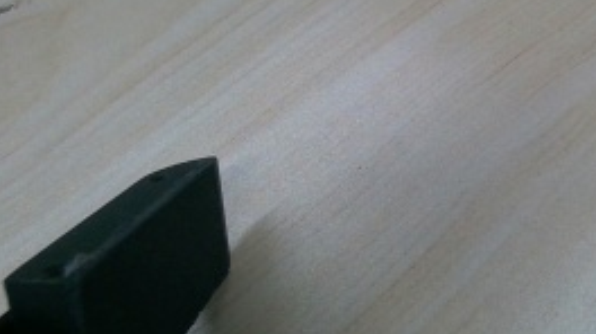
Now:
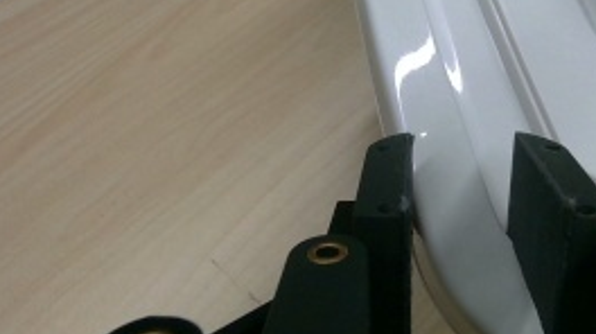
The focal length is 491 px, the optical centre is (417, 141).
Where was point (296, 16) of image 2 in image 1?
out of view
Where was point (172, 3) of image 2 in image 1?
out of view
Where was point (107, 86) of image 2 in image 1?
out of view
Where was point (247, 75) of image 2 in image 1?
out of view
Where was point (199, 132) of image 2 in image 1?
out of view
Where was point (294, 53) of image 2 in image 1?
out of view
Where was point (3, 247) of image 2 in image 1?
out of view
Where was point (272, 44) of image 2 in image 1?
out of view
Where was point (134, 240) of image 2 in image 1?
out of view
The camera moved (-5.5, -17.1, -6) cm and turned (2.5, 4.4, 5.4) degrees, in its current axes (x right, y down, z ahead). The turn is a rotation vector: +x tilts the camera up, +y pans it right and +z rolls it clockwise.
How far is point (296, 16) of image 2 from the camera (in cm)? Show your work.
In image 1: out of view, so can't triangulate
Estimated depth ≈ 31.2 cm
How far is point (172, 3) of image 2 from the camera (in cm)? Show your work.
In image 1: out of view, so can't triangulate
Estimated depth ≈ 31.5 cm
